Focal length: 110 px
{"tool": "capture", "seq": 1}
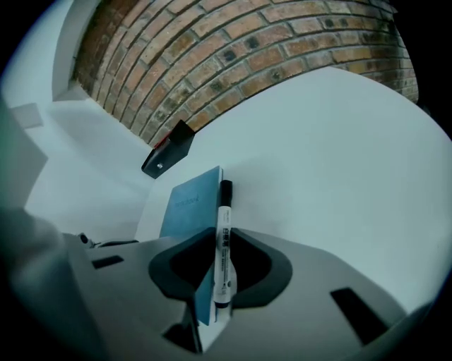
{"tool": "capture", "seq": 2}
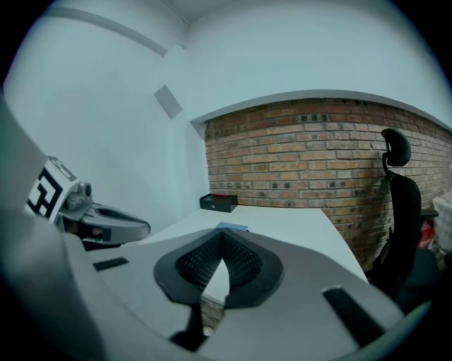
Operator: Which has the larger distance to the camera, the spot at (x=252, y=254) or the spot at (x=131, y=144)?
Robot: The spot at (x=131, y=144).
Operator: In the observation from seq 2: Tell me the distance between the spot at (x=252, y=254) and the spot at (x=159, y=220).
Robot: Around 74.7cm.
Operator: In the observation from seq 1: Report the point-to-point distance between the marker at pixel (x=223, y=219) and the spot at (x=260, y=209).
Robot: 4.3cm
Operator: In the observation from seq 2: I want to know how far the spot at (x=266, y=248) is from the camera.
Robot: Roughly 6.6cm.
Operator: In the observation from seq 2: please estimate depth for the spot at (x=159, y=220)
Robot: Approximately 61.0cm.
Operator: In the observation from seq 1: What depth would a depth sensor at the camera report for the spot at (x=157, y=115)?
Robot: Looks like 34.6cm.
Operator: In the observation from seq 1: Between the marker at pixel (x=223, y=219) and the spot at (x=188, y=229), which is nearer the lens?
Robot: That's the marker at pixel (x=223, y=219).
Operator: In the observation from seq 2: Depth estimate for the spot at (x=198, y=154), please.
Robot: The depth is 79.2cm.
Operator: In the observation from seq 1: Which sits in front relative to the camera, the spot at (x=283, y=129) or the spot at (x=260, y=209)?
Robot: The spot at (x=260, y=209), it seems.
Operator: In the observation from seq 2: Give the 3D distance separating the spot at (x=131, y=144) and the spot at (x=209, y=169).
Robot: Roughly 56.9cm.
